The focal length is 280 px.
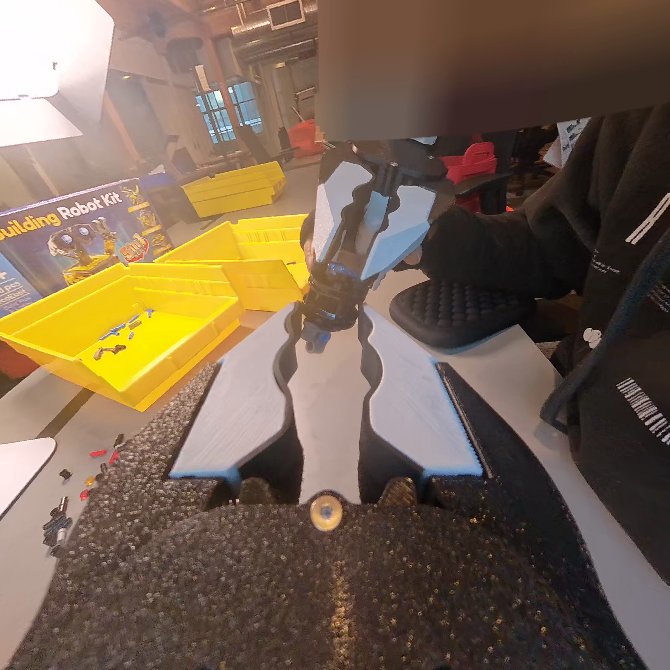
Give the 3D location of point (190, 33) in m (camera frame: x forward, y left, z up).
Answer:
(4.213, 2.162, 4.516)

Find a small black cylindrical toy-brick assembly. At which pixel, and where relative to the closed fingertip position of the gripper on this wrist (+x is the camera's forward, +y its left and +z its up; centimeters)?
(328,300), offset (-2.4, 0.3, 0.1)

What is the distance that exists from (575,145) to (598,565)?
33.8 centimetres

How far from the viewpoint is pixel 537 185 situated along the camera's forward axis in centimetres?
275.2

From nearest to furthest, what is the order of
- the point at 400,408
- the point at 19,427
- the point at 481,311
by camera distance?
the point at 400,408
the point at 481,311
the point at 19,427

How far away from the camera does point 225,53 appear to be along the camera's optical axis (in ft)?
14.872

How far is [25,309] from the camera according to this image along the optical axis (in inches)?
17.12

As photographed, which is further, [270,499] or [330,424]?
[330,424]

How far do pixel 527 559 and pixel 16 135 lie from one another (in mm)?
785

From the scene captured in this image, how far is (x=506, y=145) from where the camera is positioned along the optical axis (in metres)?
0.966

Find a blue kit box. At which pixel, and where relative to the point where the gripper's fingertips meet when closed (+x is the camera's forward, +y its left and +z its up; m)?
(72, 232), offset (0.337, 0.457, 0.165)

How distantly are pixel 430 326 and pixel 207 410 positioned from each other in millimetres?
311

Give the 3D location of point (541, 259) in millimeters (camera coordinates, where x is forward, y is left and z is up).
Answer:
(313, -231, 85)

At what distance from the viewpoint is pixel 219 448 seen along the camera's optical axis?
6.7 centimetres

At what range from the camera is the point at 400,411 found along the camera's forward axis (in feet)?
0.255

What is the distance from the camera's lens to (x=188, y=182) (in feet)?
3.154

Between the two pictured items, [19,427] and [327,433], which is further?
[19,427]

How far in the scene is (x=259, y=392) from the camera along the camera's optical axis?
0.274 ft

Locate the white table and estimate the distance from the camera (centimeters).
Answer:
(326,417), 29.5 centimeters

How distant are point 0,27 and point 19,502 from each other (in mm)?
608
